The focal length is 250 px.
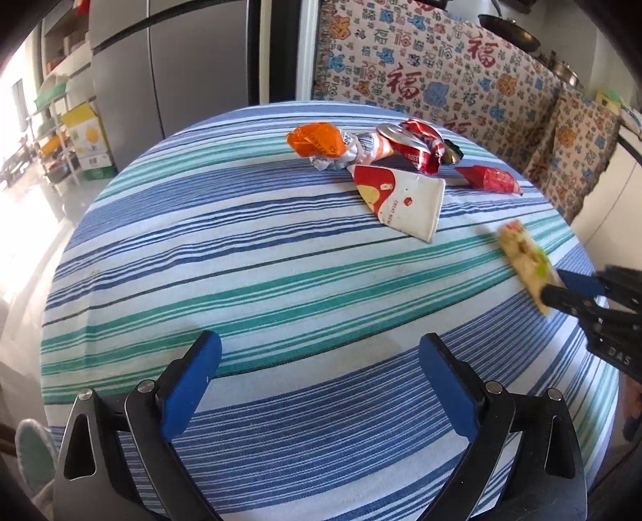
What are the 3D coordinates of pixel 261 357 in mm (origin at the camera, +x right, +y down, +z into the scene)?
(-28, 45, 111)

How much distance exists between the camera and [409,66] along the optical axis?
0.568 m

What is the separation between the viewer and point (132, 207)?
0.167 metres

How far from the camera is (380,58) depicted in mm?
564

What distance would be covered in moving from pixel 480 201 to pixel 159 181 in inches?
12.93

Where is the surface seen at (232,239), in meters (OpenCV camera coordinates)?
(-0.057, -0.017, 0.153)

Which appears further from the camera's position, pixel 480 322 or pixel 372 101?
pixel 372 101

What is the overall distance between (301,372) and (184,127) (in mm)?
1007

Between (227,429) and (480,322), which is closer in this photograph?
(227,429)

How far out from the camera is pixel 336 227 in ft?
0.553

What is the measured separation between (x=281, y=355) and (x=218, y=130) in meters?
0.285

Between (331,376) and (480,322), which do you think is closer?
(331,376)

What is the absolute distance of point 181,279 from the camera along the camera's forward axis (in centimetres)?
13.1

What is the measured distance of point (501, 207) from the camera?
224 millimetres

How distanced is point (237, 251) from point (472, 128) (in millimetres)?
969

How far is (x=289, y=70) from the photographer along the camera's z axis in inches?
23.25

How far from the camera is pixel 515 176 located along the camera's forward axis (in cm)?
30.9

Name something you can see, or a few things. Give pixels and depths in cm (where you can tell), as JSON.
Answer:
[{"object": "red-and-white packet", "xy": [405, 200], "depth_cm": 16.4}, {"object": "red wrapper", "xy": [490, 178], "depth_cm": 22.0}, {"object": "grey fridge", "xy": [169, 68]}, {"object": "crushed red can", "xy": [413, 144], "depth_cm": 20.6}, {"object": "striped cloth", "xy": [281, 257], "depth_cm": 14.8}, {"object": "orange wrapper", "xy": [321, 140], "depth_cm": 16.0}]
